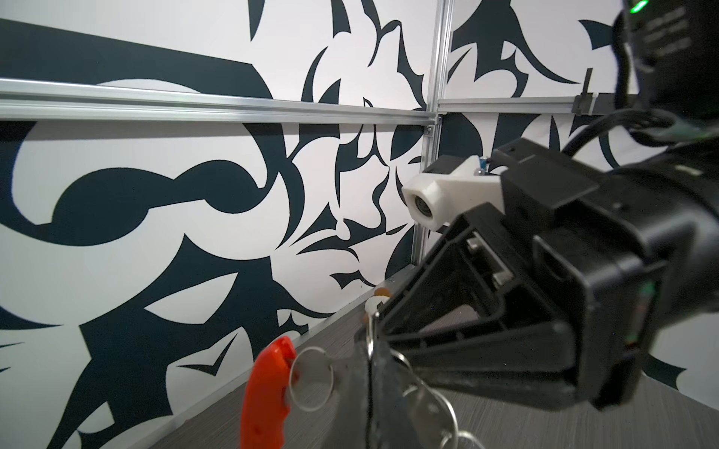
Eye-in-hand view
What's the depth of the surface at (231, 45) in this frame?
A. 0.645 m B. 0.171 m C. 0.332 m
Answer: C. 0.332 m
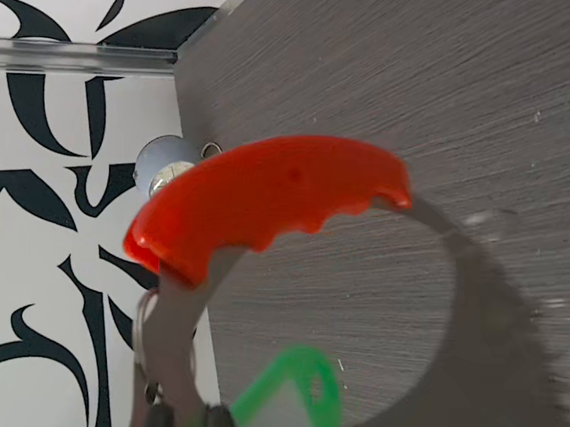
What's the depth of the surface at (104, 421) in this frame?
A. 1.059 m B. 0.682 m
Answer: B. 0.682 m
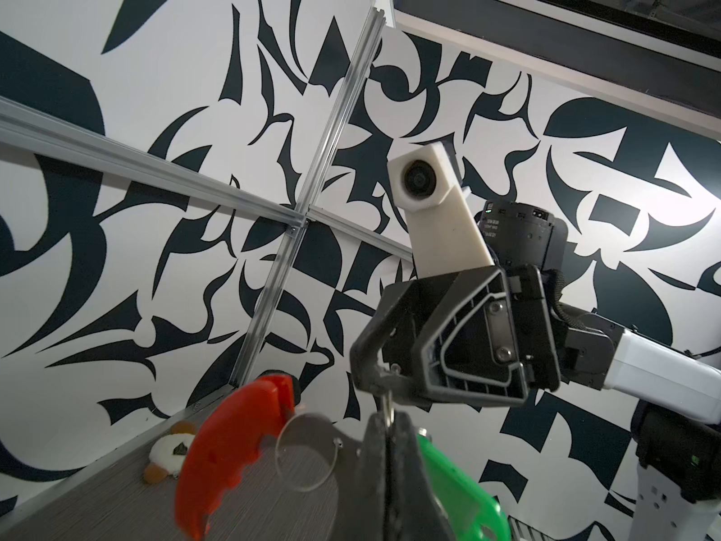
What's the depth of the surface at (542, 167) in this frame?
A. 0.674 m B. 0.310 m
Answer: A. 0.674 m
